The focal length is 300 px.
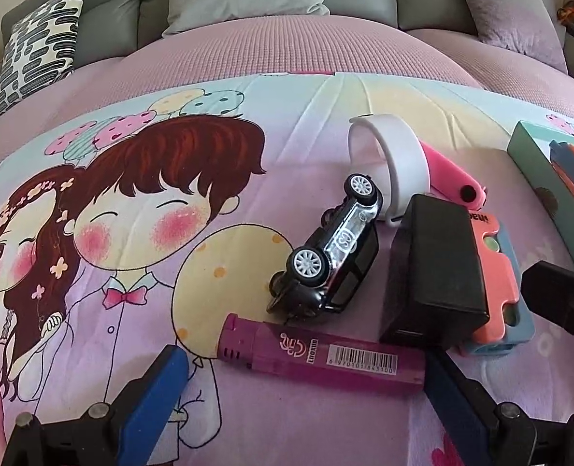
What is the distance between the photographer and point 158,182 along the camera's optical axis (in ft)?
0.561

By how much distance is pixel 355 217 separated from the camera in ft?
0.374

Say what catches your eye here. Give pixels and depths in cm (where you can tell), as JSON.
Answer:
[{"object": "white ring", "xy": [393, 152]}, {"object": "printed bedspread", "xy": [62, 205], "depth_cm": 16.7}, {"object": "black box-shaped charger", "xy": [436, 268], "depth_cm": 8.6}, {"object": "purple lighter", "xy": [322, 357], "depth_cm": 9.8}, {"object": "black toy car", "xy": [332, 253], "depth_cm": 10.4}]

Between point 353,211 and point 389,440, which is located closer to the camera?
point 389,440

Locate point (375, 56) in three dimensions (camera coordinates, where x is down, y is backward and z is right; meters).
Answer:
(-0.254, -0.353, 0.119)

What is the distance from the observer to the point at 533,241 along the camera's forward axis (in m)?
0.134

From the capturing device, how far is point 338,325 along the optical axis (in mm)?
113

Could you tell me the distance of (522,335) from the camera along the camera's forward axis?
87mm

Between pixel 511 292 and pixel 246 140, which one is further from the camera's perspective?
pixel 246 140

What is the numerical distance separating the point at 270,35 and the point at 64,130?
0.345m

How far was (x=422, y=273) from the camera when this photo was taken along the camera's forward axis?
3.33 inches

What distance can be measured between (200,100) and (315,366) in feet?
0.805

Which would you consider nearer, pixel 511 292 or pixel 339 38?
pixel 511 292

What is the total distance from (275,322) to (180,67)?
405 millimetres

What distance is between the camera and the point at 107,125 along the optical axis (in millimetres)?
241

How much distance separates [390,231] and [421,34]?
2.689 feet

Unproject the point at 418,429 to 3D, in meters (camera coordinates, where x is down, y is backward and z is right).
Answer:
(0.070, -0.083, 0.048)

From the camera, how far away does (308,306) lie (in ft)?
0.315
